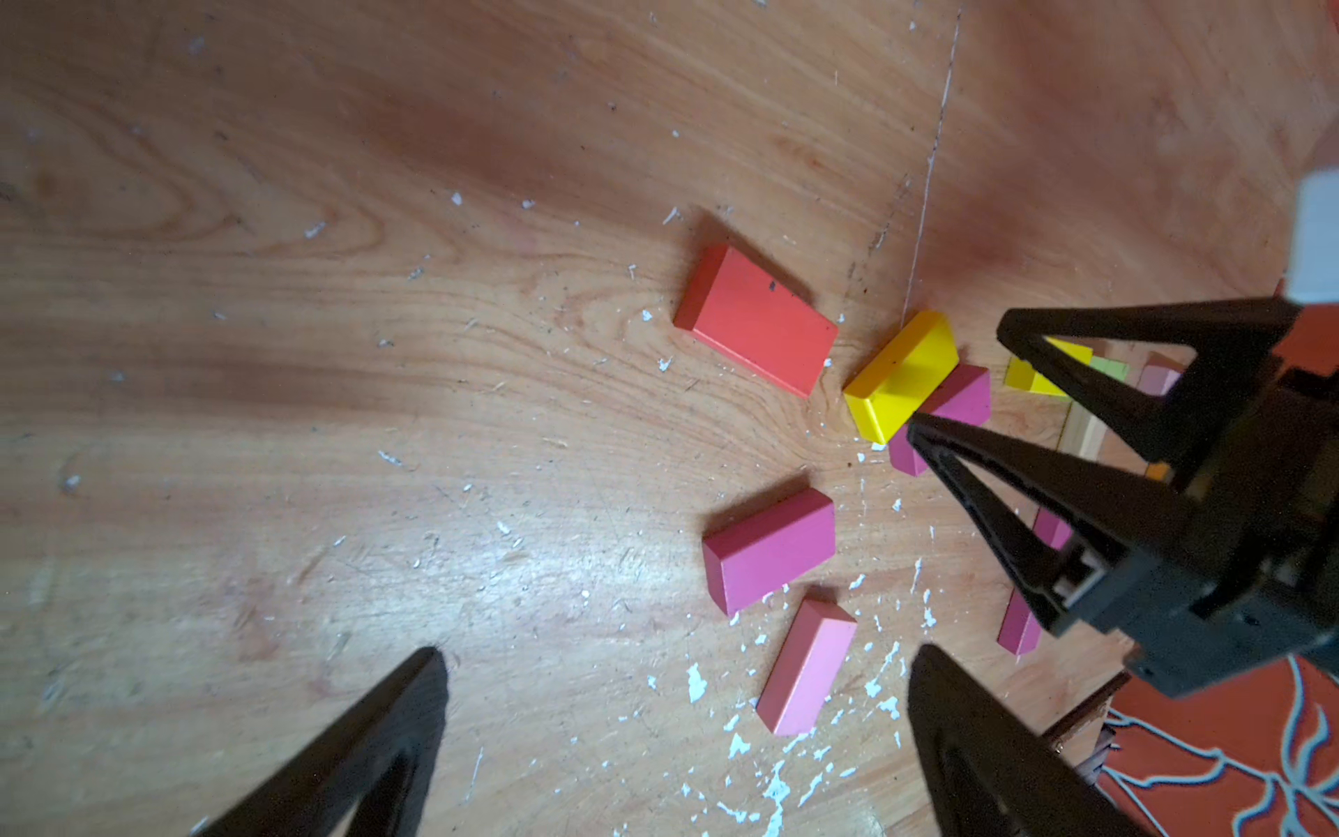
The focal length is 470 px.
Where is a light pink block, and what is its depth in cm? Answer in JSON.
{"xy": [816, 646], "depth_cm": 22.5}
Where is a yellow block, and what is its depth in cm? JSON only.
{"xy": [913, 364], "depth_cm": 20.8}
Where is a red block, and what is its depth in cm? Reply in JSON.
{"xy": [736, 312], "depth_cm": 15.7}
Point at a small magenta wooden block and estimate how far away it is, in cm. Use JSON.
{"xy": [959, 402], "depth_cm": 23.1}
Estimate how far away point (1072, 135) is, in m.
0.25
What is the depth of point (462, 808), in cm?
17.1
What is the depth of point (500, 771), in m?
0.17
